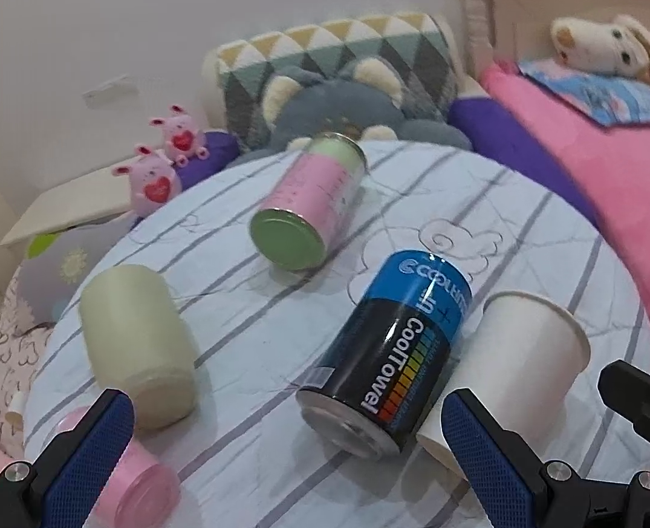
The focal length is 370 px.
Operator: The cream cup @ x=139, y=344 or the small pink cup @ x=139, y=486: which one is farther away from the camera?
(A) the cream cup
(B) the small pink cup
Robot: A
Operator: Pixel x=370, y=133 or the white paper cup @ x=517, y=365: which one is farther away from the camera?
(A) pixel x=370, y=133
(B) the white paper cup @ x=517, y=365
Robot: A
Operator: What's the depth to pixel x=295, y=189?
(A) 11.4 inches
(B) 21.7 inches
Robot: A
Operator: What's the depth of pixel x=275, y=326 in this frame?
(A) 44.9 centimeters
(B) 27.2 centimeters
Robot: B
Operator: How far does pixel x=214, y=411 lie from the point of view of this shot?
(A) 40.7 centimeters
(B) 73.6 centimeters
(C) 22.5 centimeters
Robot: C
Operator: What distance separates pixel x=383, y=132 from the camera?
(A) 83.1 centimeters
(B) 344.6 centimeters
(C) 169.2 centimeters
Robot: A
